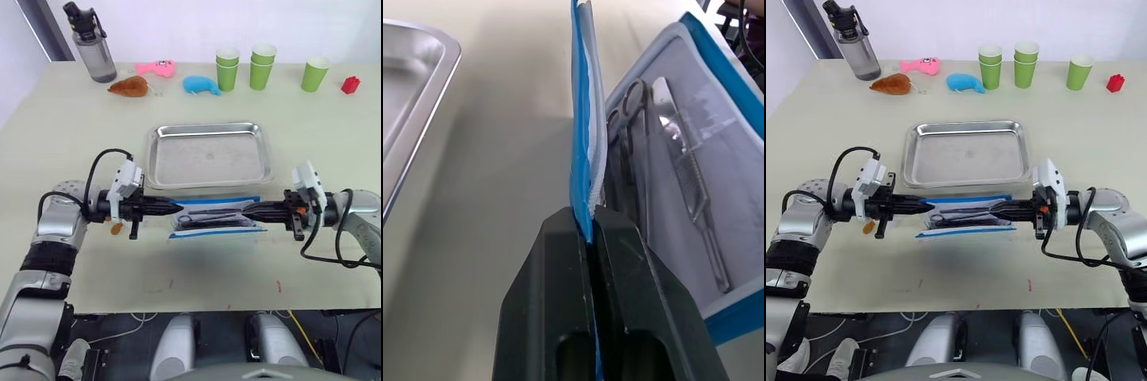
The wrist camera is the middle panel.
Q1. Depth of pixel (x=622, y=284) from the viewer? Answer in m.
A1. 0.065 m

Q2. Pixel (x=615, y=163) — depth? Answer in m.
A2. 0.191 m

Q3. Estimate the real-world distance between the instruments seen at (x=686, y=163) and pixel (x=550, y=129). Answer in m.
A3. 0.113 m

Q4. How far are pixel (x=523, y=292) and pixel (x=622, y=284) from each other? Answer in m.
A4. 0.017 m

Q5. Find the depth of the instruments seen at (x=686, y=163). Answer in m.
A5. 0.150 m

